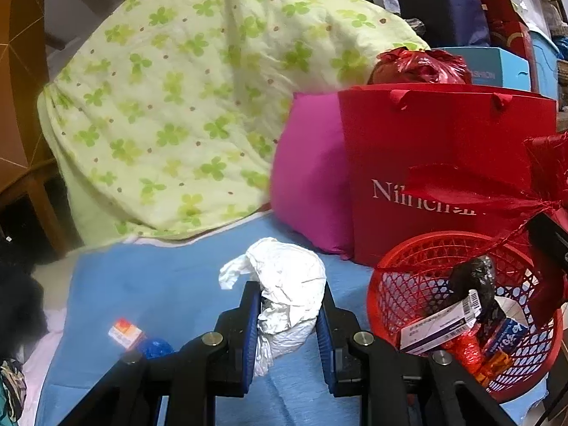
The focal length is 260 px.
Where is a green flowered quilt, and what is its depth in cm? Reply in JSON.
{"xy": [190, 99], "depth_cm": 91.8}
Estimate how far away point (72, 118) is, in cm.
76.9
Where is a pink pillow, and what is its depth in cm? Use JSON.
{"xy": [310, 172], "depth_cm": 54.8}
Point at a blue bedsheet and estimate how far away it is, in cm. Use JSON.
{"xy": [293, 412], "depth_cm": 26.7}
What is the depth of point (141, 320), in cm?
49.3
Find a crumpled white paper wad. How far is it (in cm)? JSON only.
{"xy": [288, 288], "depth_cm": 10.7}
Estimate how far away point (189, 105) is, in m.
0.924
